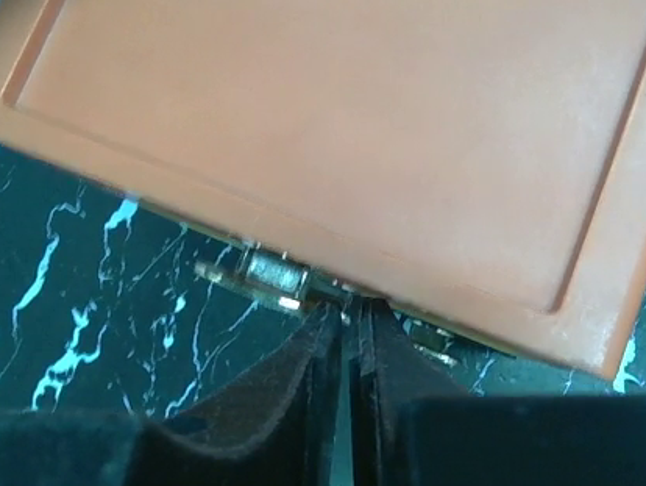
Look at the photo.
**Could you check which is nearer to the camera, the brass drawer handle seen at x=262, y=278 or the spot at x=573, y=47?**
spot at x=573, y=47

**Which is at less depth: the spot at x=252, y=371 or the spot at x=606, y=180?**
spot at x=252, y=371

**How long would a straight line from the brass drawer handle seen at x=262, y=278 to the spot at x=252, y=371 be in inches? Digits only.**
2.4

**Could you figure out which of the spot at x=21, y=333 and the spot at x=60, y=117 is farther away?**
spot at x=21, y=333

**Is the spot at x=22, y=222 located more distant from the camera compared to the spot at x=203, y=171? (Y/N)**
Y

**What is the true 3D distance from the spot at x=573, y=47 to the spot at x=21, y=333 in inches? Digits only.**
14.2

